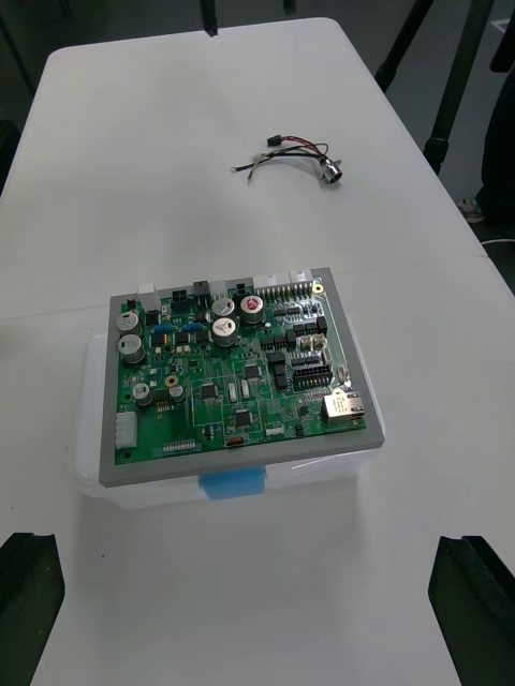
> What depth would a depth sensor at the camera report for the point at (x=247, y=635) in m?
about 0.341 meters
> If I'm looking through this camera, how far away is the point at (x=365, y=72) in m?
about 0.883 meters
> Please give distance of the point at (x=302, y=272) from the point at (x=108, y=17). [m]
about 3.689 meters
